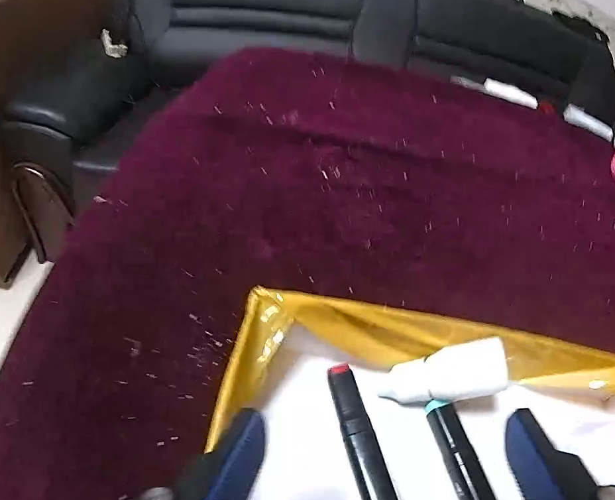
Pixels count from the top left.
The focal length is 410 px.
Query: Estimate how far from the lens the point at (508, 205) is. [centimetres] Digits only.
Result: 33.7
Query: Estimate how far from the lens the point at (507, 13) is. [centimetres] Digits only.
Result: 112.9
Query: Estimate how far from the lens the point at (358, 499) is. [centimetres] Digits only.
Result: 15.5
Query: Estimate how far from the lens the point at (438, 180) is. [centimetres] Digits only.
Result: 34.6
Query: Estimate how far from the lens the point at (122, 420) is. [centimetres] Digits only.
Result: 17.1
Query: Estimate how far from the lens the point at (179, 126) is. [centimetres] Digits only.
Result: 35.6
